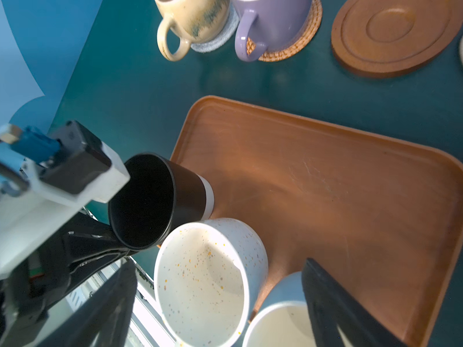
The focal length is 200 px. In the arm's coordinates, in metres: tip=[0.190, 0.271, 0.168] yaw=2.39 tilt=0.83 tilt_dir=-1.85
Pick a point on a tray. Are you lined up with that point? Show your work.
Tray: at (360, 200)
Spot straight below the gripper: (271, 237)
Error right in the image ≈ 0.092 m
Error up in the image ≈ 0.037 m
Image right, in the arm's axes = (cos(yaw), sin(yaw)) = (cos(2.39), sin(2.39)) = (-0.731, 0.683)
Image up, in the arm's axes = (-sin(yaw), cos(yaw)) = (-0.683, -0.731)
Move = error right × image right + error up × image up = 0.092 × (-0.731, 0.683) + 0.037 × (-0.683, -0.731) = (-0.093, 0.036) m
Target = tip + move = (0.190, 0.271) + (-0.093, 0.036) = (0.097, 0.307) m
Length of the move = √((-0.093)² + 0.036²) = 0.100 m
Lined up (within 0.02 m)? 0.100 ≥ 0.02, so no
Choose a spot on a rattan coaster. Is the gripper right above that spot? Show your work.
Rattan coaster: at (270, 57)
Spot straight below the gripper: (271, 237)
Error right in the image ≈ 0.016 m
Error up in the image ≈ 0.223 m
Image right, in the arm's axes = (cos(yaw), sin(yaw)) = (cos(2.39), sin(2.39)) = (-0.731, 0.683)
Image up, in the arm's axes = (-sin(yaw), cos(yaw)) = (-0.683, -0.731)
Move = error right × image right + error up × image up = 0.016 × (-0.731, 0.683) + 0.223 × (-0.683, -0.731) = (-0.164, -0.152) m
Target = tip + move = (0.190, 0.271) + (-0.164, -0.152) = (0.026, 0.119) m
Length of the move = √((-0.164)² + (-0.152)²) = 0.224 m
Lined up (within 0.02 m)? 0.224 ≥ 0.02, so no
